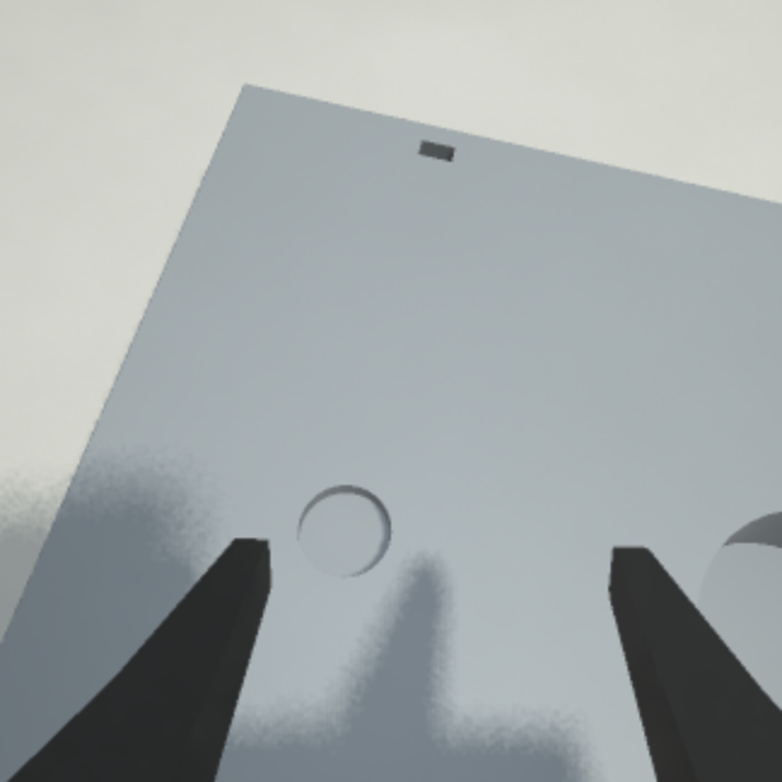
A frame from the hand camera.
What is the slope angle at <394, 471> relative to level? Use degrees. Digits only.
0
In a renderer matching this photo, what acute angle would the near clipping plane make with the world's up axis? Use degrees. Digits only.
66
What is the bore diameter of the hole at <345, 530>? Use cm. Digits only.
1.6
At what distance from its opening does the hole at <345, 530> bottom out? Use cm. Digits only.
0.5
